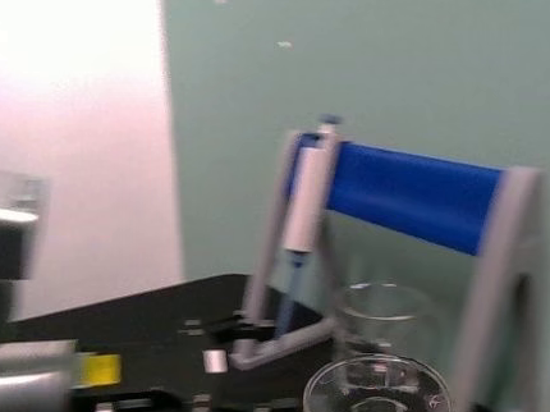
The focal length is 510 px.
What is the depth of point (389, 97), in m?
0.566
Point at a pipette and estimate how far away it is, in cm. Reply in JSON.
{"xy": [317, 159], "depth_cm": 49.1}
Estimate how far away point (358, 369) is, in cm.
16.4
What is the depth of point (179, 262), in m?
1.113
